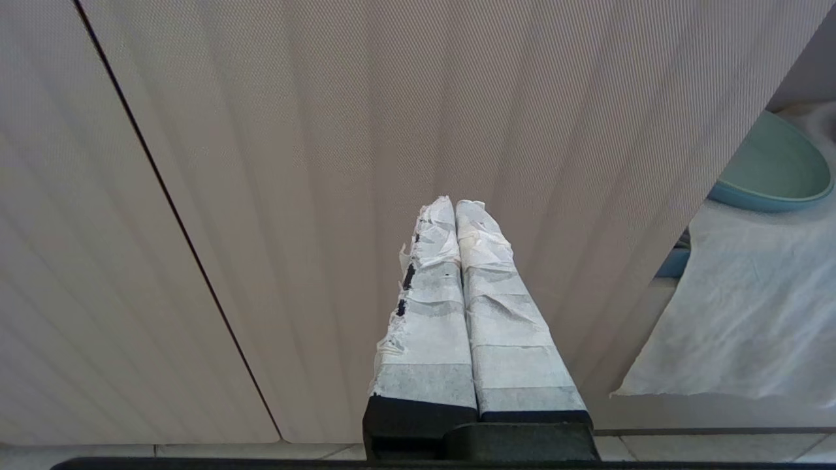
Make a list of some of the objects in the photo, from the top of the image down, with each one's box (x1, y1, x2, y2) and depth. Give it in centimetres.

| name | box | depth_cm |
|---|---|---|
| beige ribbed cabinet | [0, 0, 279, 445] | 44.4 |
| beige ribbed cabinet | [82, 0, 832, 442] | 29.0 |
| white cloth | [615, 104, 836, 406] | 47.5 |
| blue plastic object | [709, 112, 834, 212] | 48.3 |
| blue plastic object | [655, 248, 690, 278] | 43.1 |

